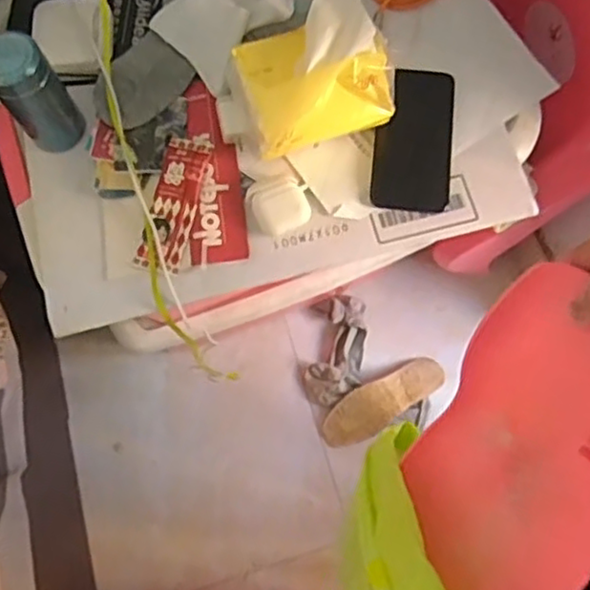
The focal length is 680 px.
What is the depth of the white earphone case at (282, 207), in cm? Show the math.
Edge pixels: (263, 180), (286, 235)
True size ≈ 5.7 cm
Size in the image = √((286 − 263)² + (235 − 180)²) = 60 px
Depth = focal length × true size / size in the image = 680 × 5.7 / 60 = 64.6 cm
